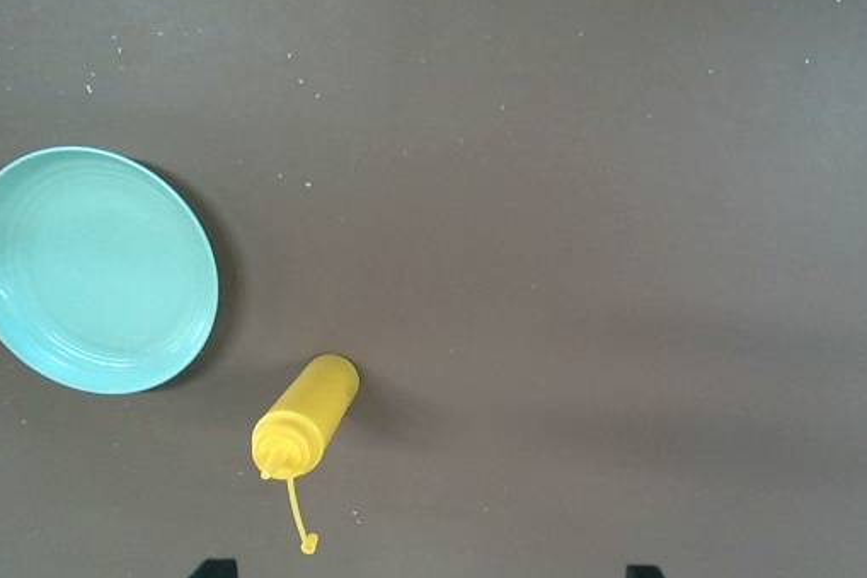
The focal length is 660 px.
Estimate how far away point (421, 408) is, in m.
0.57
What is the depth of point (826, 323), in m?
0.55
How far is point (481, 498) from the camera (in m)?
0.60
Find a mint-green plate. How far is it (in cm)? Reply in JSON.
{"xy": [89, 260], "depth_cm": 53.6}
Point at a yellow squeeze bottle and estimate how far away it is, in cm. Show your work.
Location: (293, 433)
Edges: (253, 436), (322, 454)
Size in the image = sqrt((322 - 253)^2 + (454 - 436)^2) = 71 px
Actual size ≈ 4.6 cm
Distance from the camera = focal length * actual size / size in the image = 660 * 4.6 / 71 = 42.8 cm
